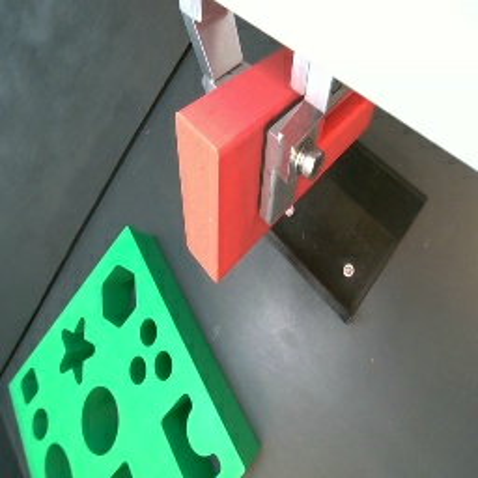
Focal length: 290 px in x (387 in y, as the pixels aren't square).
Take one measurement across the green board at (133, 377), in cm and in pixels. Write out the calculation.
Physical size ~ 24.6 cm
Edges: (20, 435), (205, 341)
Apparent size = sqrt((205 - 20)**2 + (435 - 341)**2) = 208 px
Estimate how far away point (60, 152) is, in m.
0.390
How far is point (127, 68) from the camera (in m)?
0.386
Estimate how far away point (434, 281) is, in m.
0.266
